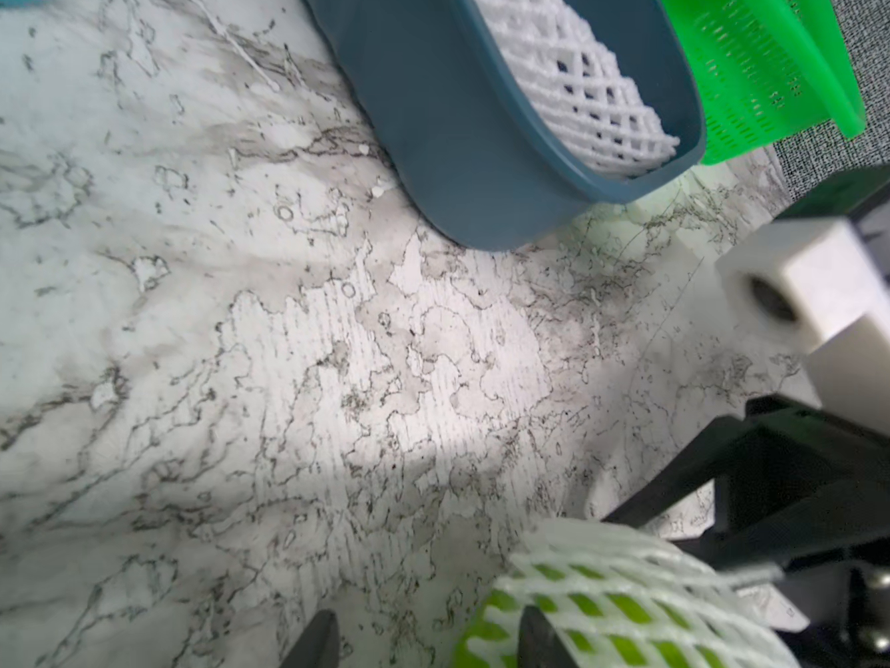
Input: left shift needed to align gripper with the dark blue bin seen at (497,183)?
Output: no
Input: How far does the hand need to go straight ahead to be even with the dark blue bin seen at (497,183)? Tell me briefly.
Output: Close to 93 mm.
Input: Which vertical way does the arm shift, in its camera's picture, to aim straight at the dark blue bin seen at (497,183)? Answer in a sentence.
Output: Nudge it up.
